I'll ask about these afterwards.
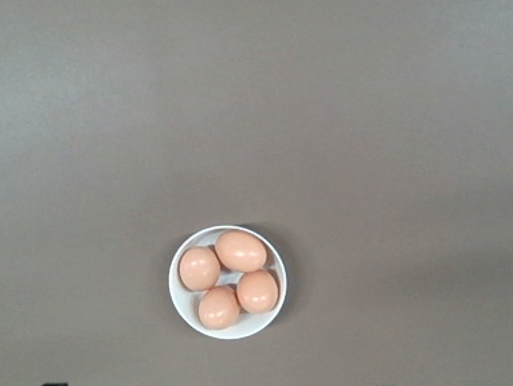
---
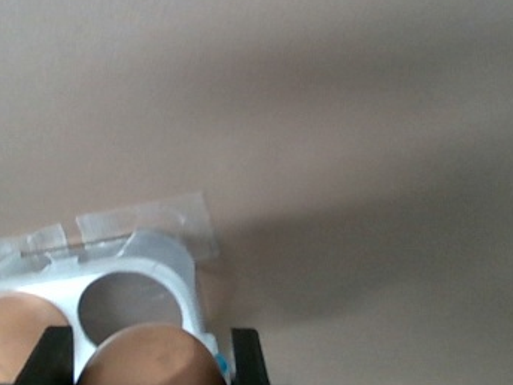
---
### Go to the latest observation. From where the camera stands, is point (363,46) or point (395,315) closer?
Point (363,46).

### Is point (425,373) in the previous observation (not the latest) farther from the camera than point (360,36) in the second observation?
Yes.

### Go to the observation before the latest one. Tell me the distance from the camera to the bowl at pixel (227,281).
55.2 cm.

